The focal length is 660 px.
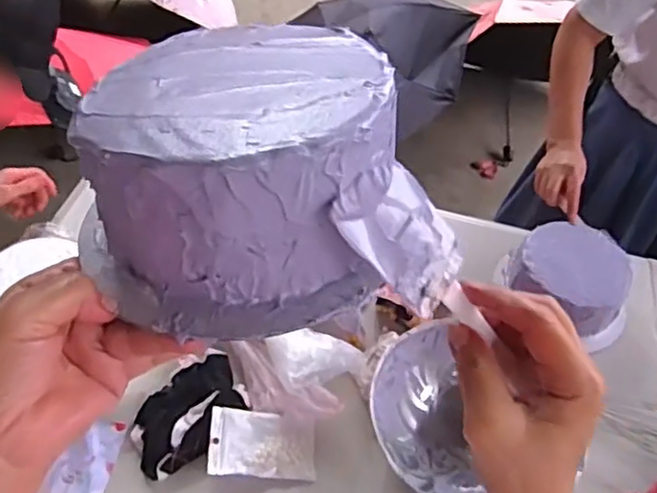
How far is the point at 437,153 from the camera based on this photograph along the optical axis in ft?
8.26

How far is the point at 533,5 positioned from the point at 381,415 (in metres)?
1.83

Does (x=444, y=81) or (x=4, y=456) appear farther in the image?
(x=444, y=81)

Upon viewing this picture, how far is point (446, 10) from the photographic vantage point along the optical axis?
2225 mm

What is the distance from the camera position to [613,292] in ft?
2.97

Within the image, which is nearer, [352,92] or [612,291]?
[352,92]

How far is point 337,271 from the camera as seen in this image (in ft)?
1.10

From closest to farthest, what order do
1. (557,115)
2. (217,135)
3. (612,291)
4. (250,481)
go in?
(217,135)
(250,481)
(612,291)
(557,115)

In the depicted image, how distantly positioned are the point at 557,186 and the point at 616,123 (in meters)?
0.33

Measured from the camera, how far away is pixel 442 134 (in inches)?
105.18

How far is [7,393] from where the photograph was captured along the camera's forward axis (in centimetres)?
29.8

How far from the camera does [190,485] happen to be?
753mm

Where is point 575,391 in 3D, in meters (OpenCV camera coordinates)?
(0.124, 0.073, 0.330)

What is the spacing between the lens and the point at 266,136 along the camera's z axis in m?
0.29

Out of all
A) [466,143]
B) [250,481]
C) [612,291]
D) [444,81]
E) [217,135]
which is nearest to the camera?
[217,135]

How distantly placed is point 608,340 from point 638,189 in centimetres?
50.5

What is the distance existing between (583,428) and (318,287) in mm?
153

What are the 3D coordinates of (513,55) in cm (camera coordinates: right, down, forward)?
(74.1, -76.4, 262.5)

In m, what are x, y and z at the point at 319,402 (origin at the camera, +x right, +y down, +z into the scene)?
(-0.011, 0.192, 0.807)

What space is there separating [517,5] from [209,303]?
2172 mm

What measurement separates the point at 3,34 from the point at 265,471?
1.782 feet

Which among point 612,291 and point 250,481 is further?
point 612,291

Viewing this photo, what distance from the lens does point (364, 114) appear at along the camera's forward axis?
303mm
